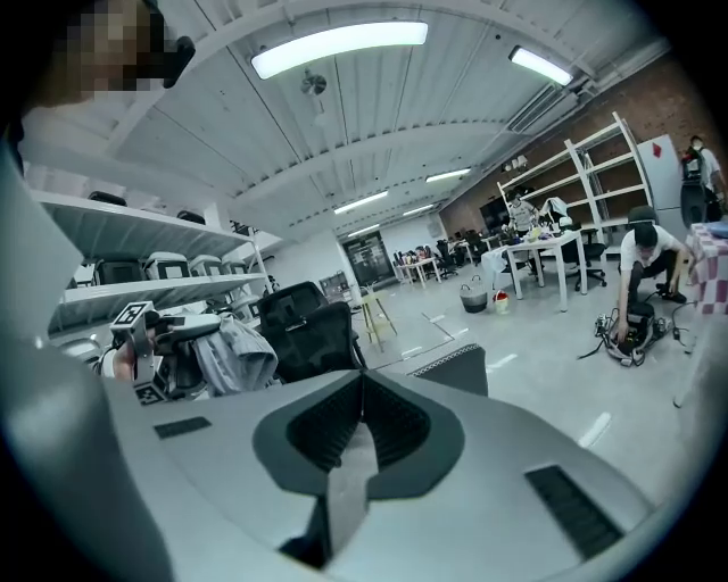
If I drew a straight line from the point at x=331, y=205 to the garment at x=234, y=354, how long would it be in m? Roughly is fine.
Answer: 4.7 meters.
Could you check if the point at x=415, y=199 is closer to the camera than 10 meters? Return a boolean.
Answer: True
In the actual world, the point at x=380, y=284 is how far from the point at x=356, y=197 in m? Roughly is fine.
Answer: 2.6 meters.
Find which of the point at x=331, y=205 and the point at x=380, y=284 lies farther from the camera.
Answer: The point at x=380, y=284.
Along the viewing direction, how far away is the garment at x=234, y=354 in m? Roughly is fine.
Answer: 0.2 meters.
